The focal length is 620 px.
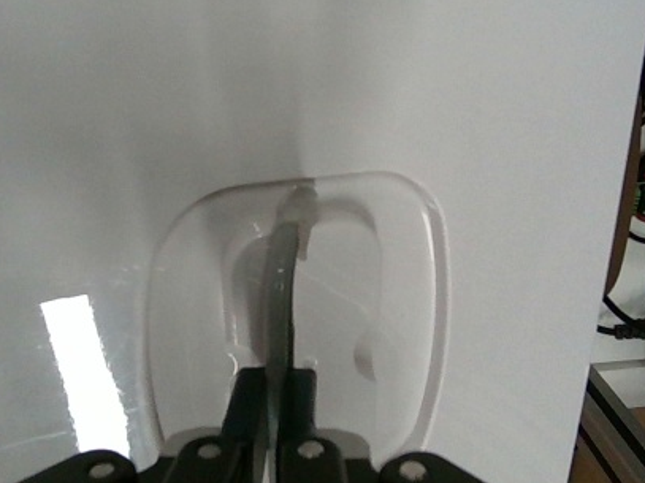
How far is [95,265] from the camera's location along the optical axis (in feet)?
0.648

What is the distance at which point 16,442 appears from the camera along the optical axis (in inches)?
8.67

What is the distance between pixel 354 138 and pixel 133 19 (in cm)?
7.6

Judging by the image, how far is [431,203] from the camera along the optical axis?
0.212m

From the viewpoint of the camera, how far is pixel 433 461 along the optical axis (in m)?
0.115

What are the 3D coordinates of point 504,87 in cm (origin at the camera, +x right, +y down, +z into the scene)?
(5.9, -5.0, 19.7)

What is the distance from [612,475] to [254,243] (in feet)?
1.368

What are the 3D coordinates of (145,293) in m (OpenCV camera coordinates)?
(-0.059, 0.017, 0.204)

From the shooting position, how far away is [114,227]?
0.635ft

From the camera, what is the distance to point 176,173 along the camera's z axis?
0.626ft

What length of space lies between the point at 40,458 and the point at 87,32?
0.153 m

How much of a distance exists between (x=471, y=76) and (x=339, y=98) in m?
0.043

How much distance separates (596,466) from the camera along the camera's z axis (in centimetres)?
50.4

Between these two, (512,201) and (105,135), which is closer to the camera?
(105,135)

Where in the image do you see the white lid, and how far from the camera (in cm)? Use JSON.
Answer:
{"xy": [24, 129], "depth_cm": 17.5}

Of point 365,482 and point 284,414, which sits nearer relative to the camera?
point 365,482

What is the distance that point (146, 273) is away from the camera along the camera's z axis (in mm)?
201

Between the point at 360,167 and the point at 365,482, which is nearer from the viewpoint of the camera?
the point at 365,482
